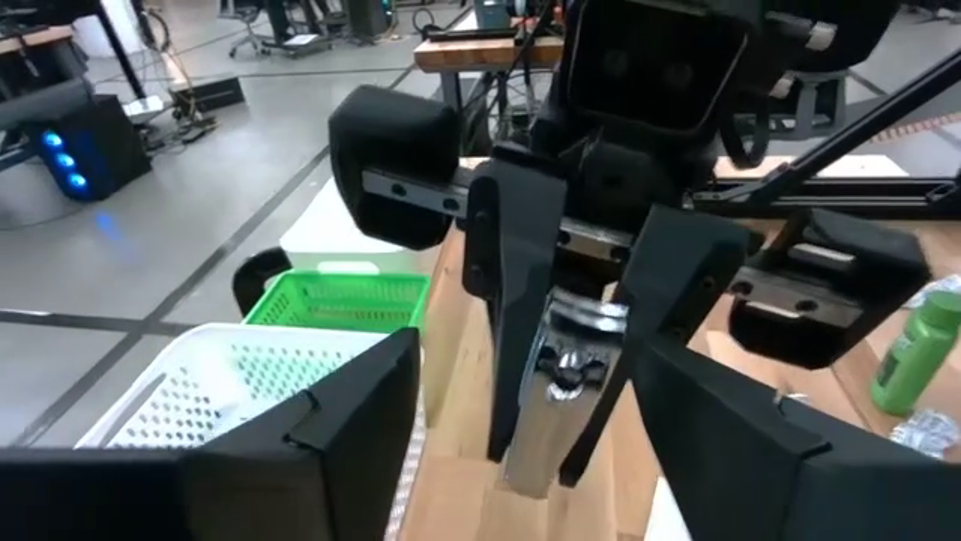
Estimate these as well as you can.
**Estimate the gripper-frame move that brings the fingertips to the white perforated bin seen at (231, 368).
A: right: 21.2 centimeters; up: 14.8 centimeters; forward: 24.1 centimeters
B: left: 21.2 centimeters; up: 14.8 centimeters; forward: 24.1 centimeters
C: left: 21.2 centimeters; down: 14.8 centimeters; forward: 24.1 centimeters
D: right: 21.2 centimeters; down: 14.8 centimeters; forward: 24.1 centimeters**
C

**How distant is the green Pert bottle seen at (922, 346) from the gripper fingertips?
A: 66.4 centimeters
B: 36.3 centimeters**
B

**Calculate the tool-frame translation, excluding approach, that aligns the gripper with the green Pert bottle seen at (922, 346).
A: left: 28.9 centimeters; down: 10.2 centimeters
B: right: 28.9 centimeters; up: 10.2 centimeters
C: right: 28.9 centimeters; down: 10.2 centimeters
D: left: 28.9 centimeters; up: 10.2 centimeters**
C

